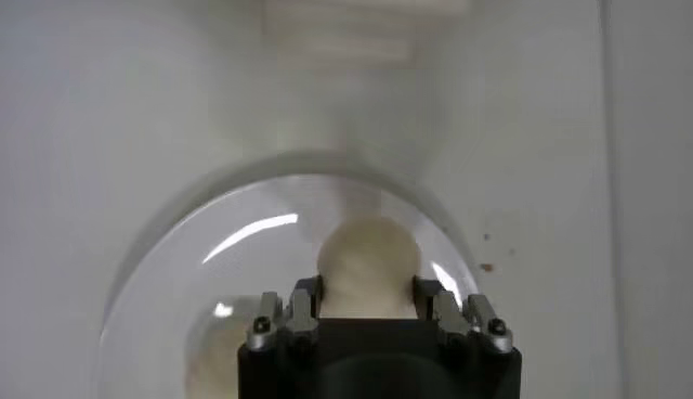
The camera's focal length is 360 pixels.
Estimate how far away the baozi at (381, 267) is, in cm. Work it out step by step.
True size ≈ 6.5 cm
Opposite edges: (317, 267), (419, 267)
Size in the image = 419 - 317 = 102 px
Depth = focal length * true size / size in the image = 360 * 6.5 / 102 = 22.9 cm
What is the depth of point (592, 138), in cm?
39.1
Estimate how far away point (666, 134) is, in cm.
32.7
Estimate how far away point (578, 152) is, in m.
0.39
